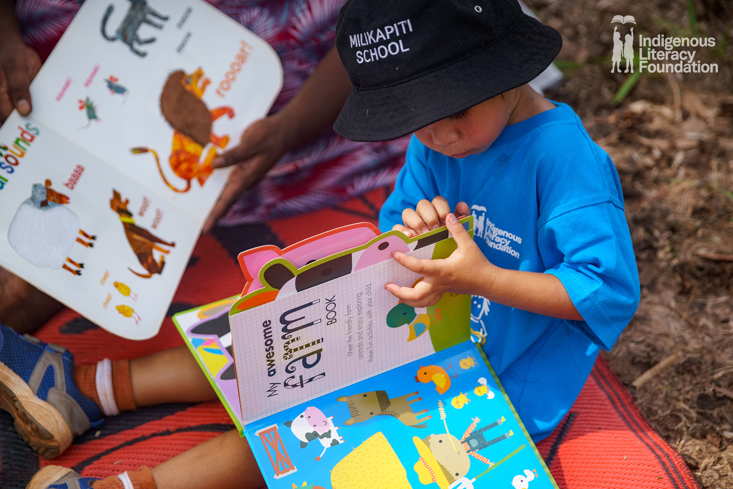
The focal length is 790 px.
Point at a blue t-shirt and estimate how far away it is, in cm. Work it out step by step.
Pixel: (543, 234)
Endpoints: (508, 126), (569, 408)
Span in the image = sqrt((569 - 508)^2 + (408 - 126)^2) = 289 px
Actual span ≈ 33.0 cm
Distance from the camera = focal length * actual span / span in the image = 790 * 33.0 / 289 = 90.2 cm
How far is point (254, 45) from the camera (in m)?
1.228
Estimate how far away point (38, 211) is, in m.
1.074
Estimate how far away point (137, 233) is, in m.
1.129
